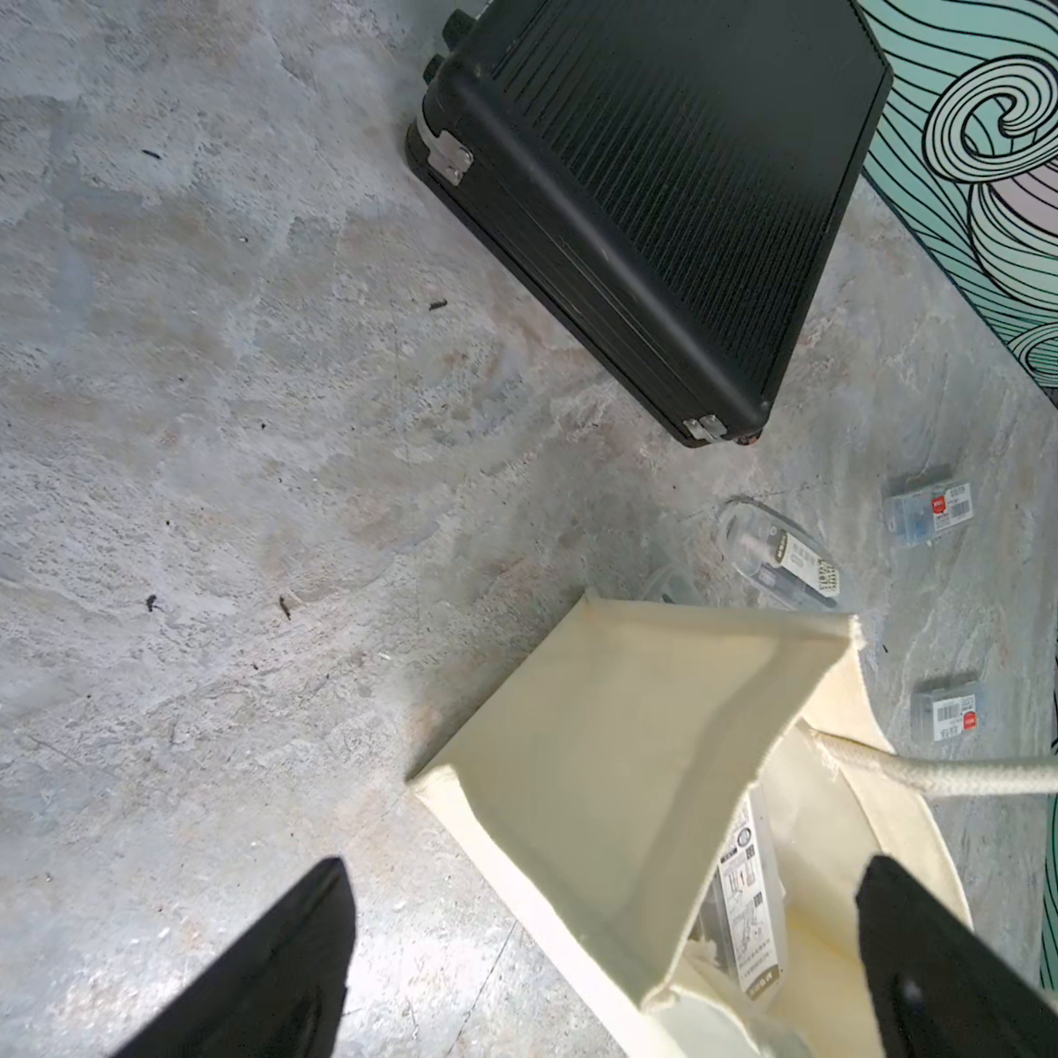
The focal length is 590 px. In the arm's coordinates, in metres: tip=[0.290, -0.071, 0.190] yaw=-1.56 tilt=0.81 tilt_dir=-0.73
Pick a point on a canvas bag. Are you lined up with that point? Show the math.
Canvas bag: pixel (584, 787)
Spot straight below the gripper: (343, 709)
Offset right in the picture ≈ 0.058 m
Offset up in the picture ≈ -0.018 m
Picture right, in the arm's axes = (cos(yaw), sin(yaw)) = (cos(-1.56), sin(-1.56)) = (0.011, -1.000)
Picture up, in the arm's axes = (-sin(yaw), cos(yaw)) = (1.000, 0.011)
Move = offset right × picture right + offset up × picture up = 0.058 × (0.011, -1.000) + (-0.018) × (1.000, 0.011) = (-0.017, -0.058) m
Goal = tip + move = (0.290, -0.071) + (-0.017, -0.058) = (0.273, -0.129) m
Length of the move = √((-0.017)² + (-0.058)²) = 0.060 m
Lined up (within 0.02 m)? 0.060 ≥ 0.02, so no
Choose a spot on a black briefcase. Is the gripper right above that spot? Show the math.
Black briefcase: pixel (643, 141)
Spot straight below the gripper: (343, 709)
Offset right in the picture ≈ 0.108 m
Offset up in the picture ≈ 0.242 m
Picture right, in the arm's axes = (cos(yaw), sin(yaw)) = (cos(-1.56), sin(-1.56)) = (0.011, -1.000)
Picture up, in the arm's axes = (-sin(yaw), cos(yaw)) = (1.000, 0.011)
Move = offset right × picture right + offset up × picture up = 0.108 × (0.011, -1.000) + 0.242 × (1.000, 0.011) = (0.243, -0.105) m
Goal = tip + move = (0.290, -0.071) + (0.243, -0.105) = (0.533, -0.176) m
Length of the move = √(0.243² + (-0.105)²) = 0.265 m
Lined up (within 0.02 m)? 0.265 ≥ 0.02, so no
